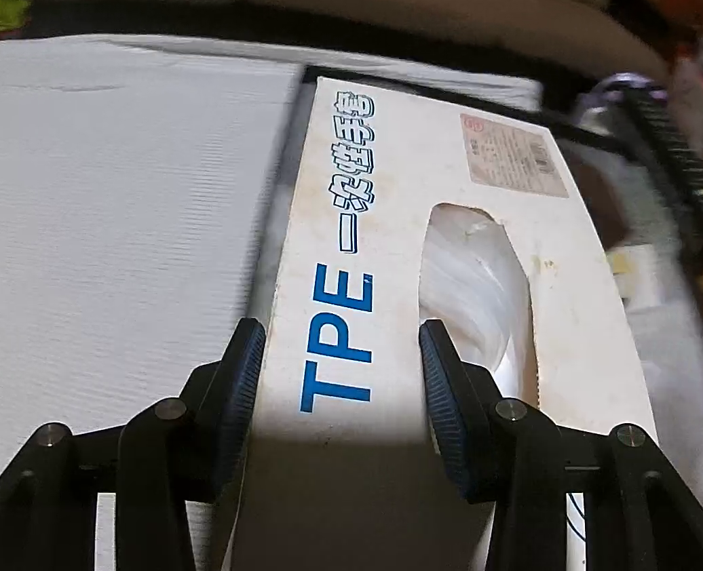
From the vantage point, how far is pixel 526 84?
1.480 ft

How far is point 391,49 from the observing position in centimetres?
84.8

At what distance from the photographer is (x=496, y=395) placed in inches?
3.32

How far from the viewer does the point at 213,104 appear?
378 millimetres

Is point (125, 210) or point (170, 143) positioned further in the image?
point (170, 143)

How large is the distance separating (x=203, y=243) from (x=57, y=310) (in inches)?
4.85

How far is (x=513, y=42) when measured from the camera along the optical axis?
0.839m

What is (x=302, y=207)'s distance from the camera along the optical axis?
12.6 centimetres

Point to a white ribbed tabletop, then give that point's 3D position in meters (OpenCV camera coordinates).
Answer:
(37, 226), at (-0.255, -0.038, 0.270)

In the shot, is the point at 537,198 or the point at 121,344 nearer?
the point at 537,198

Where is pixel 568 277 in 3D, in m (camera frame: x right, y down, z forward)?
(0.076, -0.001, 0.133)

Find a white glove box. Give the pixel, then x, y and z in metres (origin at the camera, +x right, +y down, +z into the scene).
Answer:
[485,165], at (0.054, -0.047, 0.157)

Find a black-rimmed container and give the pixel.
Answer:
(410, 87)

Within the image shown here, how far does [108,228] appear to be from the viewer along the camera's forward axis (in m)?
0.286

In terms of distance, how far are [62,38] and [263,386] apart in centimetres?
57.9

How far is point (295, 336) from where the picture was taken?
10.4 cm

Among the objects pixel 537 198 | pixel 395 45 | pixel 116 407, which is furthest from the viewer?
pixel 395 45

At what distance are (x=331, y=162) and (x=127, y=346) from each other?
194mm

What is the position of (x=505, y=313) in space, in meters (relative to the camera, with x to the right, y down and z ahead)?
(0.047, 0.010, 0.122)

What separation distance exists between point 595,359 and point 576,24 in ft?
3.846
